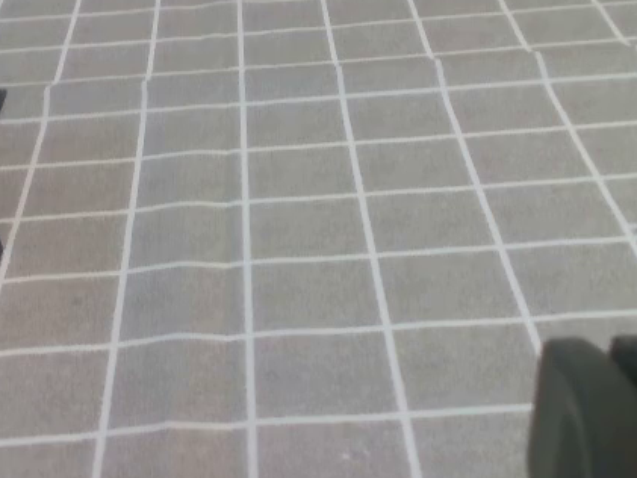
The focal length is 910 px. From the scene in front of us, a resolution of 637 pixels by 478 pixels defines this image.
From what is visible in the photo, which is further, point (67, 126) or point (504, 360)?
point (67, 126)

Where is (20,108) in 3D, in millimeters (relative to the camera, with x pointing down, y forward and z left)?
(-71, 490, 161)

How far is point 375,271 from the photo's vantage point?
38.0cm

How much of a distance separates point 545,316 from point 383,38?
23.8cm

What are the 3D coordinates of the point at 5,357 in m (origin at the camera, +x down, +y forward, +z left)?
(0.045, 0.342, 0.118)

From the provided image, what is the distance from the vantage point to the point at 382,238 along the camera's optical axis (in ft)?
1.302

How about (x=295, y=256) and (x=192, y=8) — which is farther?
(x=192, y=8)

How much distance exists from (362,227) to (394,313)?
0.181 ft

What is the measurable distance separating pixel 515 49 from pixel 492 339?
0.228 metres

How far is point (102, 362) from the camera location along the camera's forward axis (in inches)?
13.35

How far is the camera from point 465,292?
0.369 m

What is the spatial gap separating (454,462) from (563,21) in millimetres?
325

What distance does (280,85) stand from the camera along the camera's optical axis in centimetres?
50.1

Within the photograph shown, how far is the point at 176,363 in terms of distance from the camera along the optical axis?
0.341 m

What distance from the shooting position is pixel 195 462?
0.306 metres

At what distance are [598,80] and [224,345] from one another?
26.2cm

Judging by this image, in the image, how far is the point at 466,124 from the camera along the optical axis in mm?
465

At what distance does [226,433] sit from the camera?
315 mm

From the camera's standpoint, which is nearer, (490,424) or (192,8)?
(490,424)

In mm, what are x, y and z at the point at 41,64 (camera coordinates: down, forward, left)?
(-102, 526, 161)

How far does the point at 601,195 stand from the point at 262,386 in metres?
0.182
